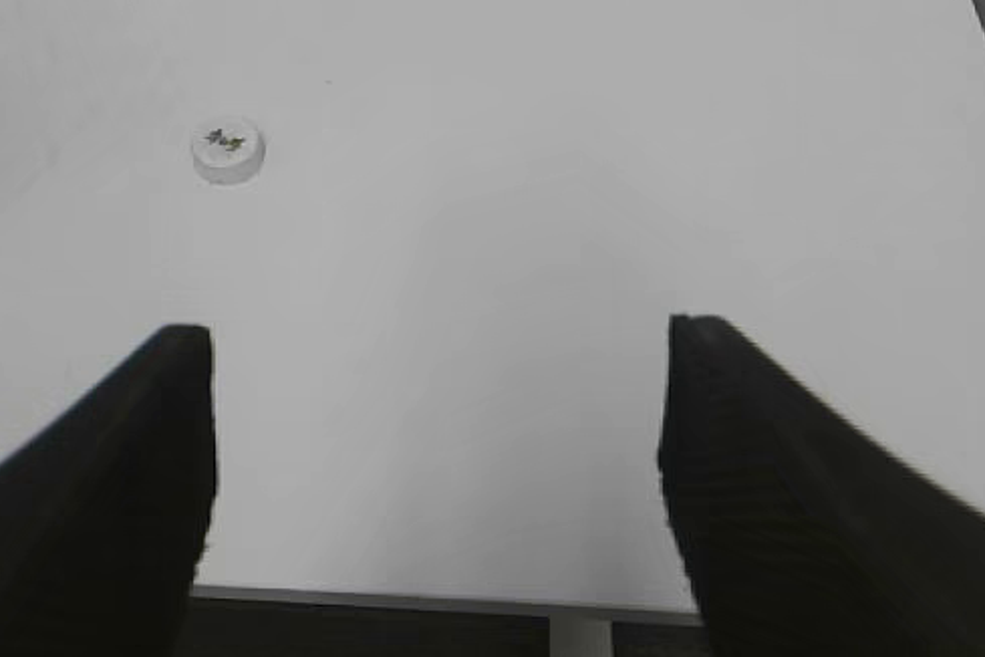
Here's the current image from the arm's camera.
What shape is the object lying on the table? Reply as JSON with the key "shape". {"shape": "short round disc"}
lateral offset of the cap at x=226, y=150 from the gripper fingers? left by 89 mm
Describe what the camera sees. A plain, light-coloured tabletop fills most of the view, with one small, round, whitish object on it towards the upper left. Two dark gripper fingers reach in from the lower left and lower right. The near edge of the table shows at the bottom, with a dark area below it.
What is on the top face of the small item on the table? Small dark and yellowish marks
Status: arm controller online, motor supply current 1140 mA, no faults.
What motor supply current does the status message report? The reported motor supply current is 1140 mA.
How far ahead of the fingertips is the cap at x=226, y=150, measured along the gripper's pointing direction? 294 mm
